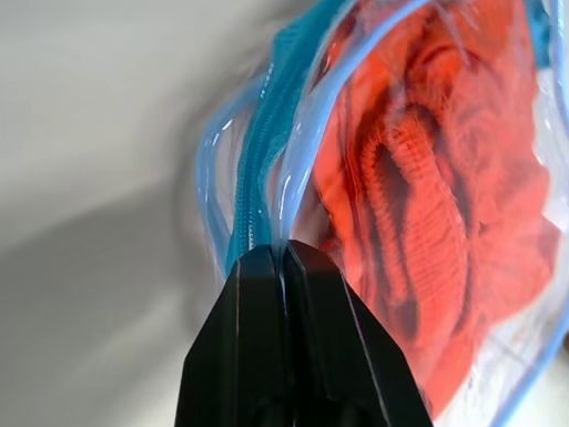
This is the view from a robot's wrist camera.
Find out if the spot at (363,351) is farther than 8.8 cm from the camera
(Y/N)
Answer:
N
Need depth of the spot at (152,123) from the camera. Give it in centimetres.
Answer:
13.1 cm
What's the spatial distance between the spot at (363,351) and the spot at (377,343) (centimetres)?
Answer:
0.4 cm
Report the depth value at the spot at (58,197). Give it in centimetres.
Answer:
11.1 cm
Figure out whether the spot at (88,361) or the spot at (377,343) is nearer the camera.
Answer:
The spot at (377,343)
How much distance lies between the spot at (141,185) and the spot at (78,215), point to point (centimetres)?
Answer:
2.1 cm
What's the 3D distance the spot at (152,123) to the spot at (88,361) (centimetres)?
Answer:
7.0 cm
